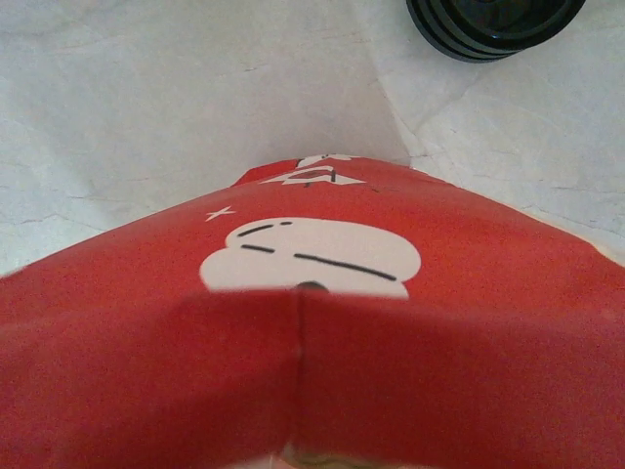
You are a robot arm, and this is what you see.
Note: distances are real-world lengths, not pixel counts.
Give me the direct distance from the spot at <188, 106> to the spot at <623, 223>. ~30 centimeters
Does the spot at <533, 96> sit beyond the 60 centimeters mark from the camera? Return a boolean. false
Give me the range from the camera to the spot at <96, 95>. ~25 centimeters
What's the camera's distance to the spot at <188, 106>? ~25 centimeters
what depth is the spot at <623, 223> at ~26 centimeters
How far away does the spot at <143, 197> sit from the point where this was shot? ~27 centimeters
